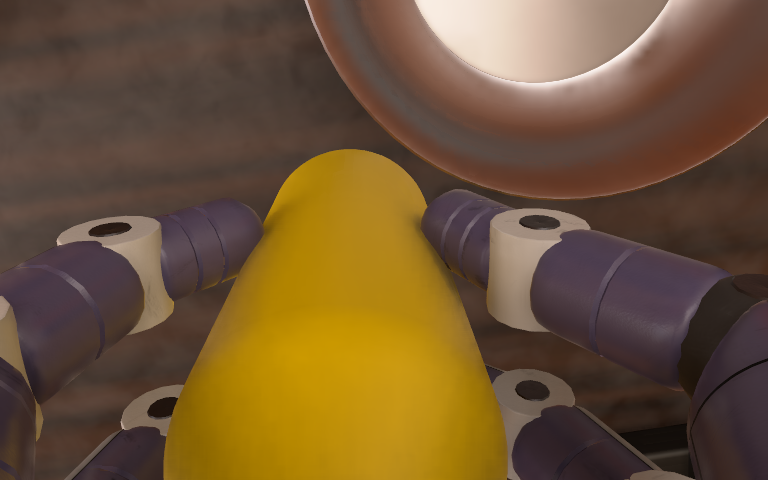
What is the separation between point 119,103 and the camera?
15.55 inches

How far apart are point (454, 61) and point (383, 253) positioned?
269 millimetres

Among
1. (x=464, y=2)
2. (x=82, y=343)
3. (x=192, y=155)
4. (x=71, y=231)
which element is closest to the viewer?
(x=82, y=343)

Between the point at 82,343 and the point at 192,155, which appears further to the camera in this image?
the point at 192,155

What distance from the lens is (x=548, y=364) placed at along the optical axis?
1.553ft

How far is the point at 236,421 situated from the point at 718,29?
384mm

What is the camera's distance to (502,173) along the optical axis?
339 mm

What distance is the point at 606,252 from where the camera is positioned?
0.13 meters

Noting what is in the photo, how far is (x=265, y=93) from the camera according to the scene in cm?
39.4

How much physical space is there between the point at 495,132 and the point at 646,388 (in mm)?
269

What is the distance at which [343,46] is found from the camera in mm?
313

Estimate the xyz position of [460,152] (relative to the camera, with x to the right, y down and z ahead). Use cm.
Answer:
(4.6, -5.2, 34.2)

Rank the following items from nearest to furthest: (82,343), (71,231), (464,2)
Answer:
(82,343) < (71,231) < (464,2)

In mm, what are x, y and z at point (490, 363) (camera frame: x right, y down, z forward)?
(88, 102, 472)

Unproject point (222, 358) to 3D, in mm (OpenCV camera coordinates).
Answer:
(-31, 23, 111)

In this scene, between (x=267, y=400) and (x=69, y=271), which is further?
(x=69, y=271)

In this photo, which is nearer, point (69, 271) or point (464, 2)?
point (69, 271)

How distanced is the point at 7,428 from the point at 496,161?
299 mm

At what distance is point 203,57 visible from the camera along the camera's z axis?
0.39m

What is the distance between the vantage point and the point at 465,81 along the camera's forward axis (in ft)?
1.25

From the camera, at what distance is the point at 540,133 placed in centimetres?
37.6

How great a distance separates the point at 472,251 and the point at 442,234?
0.01m
